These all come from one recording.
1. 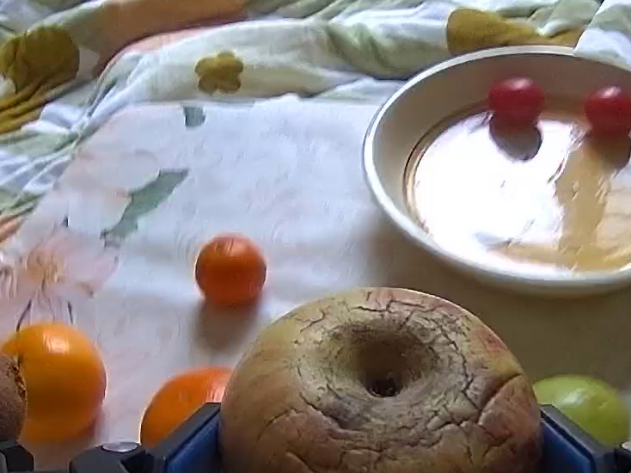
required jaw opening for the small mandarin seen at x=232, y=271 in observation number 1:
3.7 centimeters.
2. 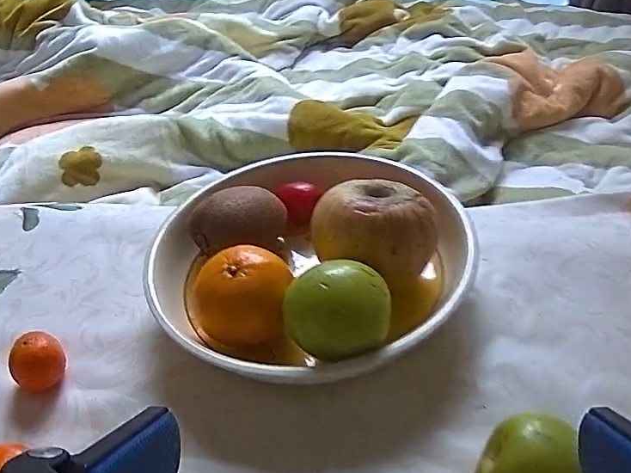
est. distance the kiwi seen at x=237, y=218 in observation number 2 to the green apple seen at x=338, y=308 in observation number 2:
11.5 centimeters.
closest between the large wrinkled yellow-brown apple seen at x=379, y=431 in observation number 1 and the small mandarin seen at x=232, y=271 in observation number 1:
The large wrinkled yellow-brown apple.
